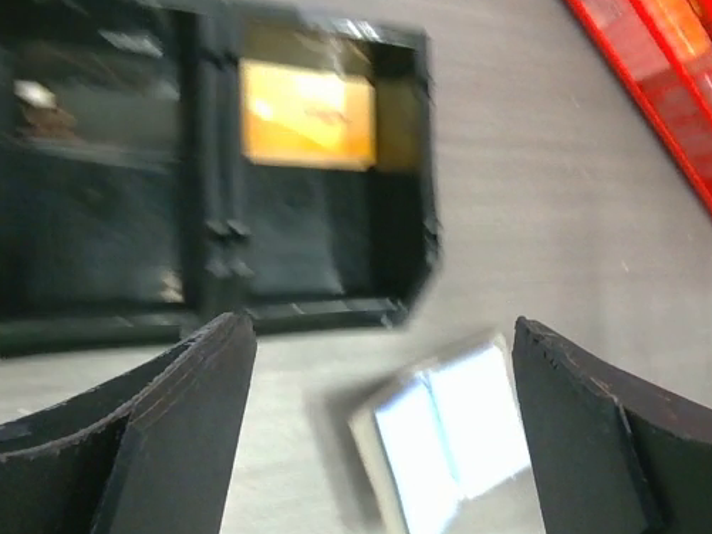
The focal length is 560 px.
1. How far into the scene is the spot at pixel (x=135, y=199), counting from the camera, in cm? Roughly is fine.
Approximately 33cm.
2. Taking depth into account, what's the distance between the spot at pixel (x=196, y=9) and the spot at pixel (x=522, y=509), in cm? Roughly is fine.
Straight line: 41cm.
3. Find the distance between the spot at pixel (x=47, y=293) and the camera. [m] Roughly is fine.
0.31m from the camera.
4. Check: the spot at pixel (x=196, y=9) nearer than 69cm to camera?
yes
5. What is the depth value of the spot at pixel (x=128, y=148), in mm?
About 331mm.
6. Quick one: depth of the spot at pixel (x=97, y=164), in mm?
The depth is 325mm.
